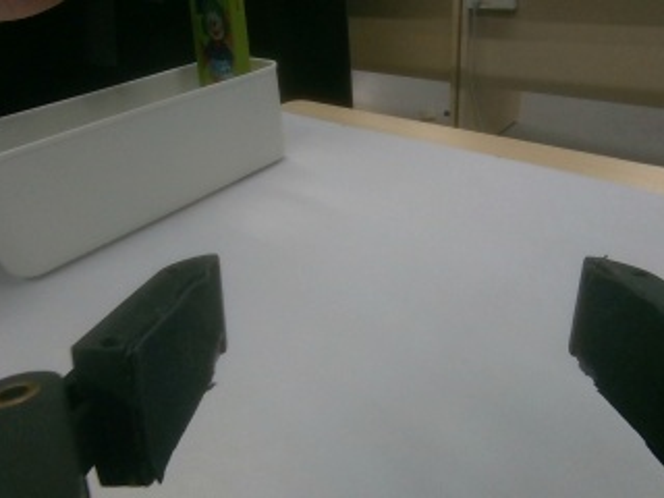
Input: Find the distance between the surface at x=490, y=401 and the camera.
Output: 8.3 inches.
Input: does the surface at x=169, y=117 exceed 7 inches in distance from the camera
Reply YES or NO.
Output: YES.
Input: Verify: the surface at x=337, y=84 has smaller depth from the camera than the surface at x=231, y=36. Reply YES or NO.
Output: NO.
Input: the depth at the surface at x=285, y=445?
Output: 8.2 inches.
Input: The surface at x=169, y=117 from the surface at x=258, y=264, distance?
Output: 5.7 inches.
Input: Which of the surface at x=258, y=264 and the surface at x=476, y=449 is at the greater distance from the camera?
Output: The surface at x=258, y=264.
